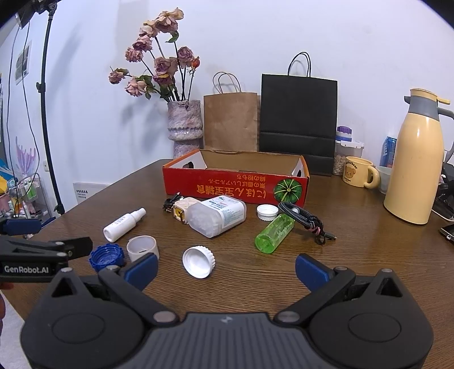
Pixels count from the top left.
Which way should the wrist shift in the image, left or right, to go from hovering above the white cap located at (x=198, y=262) to hovering above the green bottle located at (x=274, y=233)?
[1] right [2] left
1

If someone who confuses left with right were asked to point at the object on the left here, which would they point at, the green bottle located at (x=274, y=233) or the white cap located at (x=198, y=262)?
[1] the white cap [2] the green bottle
2

